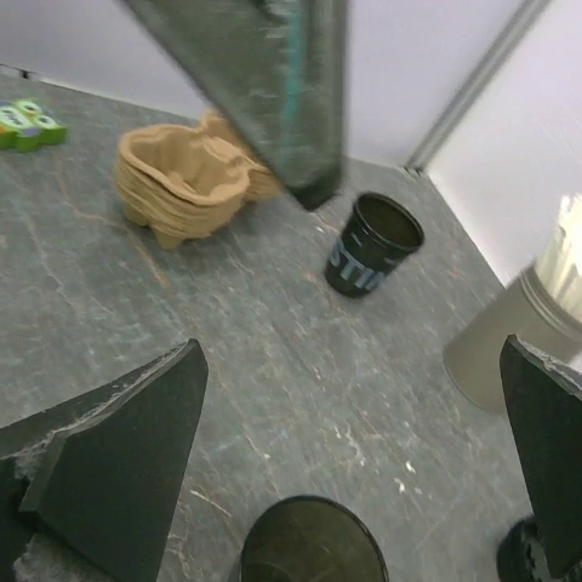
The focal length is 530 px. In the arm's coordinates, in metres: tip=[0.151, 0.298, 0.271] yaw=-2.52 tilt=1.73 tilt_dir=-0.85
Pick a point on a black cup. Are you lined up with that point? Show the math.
Black cup: pixel (358, 275)
Going straight down, the gripper lands: below the picture
Gap right in the picture ≈ 0.123 m
Gap up in the picture ≈ 0.341 m
Picture right, in the arm's axes = (cos(yaw), sin(yaw)) = (cos(-2.52), sin(-2.52)) = (-0.813, -0.582)
Picture up, in the arm's axes = (-sin(yaw), cos(yaw)) = (0.582, -0.813)
Move = gap right × picture right + gap up × picture up = 0.123 × (-0.813, -0.582) + 0.341 × (0.582, -0.813) = (0.098, -0.349) m
Goal = tip + move = (0.151, 0.298) + (0.098, -0.349) = (0.249, -0.051) m
Length of the move = √(0.098² + (-0.349)²) = 0.362 m
Lined up (within 0.02 m)? 0.362 ≥ 0.02, so no
